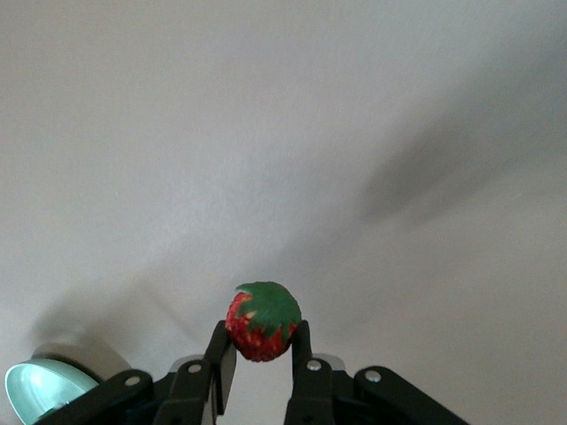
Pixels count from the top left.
Q: The surface at (x=417, y=228) or the surface at (x=94, y=392), which one's closer? Answer in a sentence.
A: The surface at (x=94, y=392) is nearer.
Q: How much further away from here is the surface at (x=347, y=356) than the surface at (x=423, y=308)? Tell me briefly.
A: 3.9 cm.
Q: What's the depth to the surface at (x=40, y=91)? Answer in a sentence.
A: The surface at (x=40, y=91) sits about 28.3 cm away.
